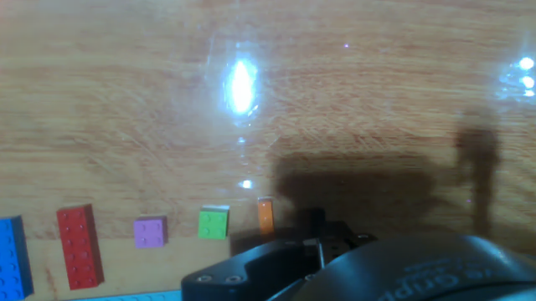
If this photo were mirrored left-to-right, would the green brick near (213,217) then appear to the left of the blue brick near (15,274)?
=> Yes.
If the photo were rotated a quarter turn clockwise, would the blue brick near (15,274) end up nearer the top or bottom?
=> Top.
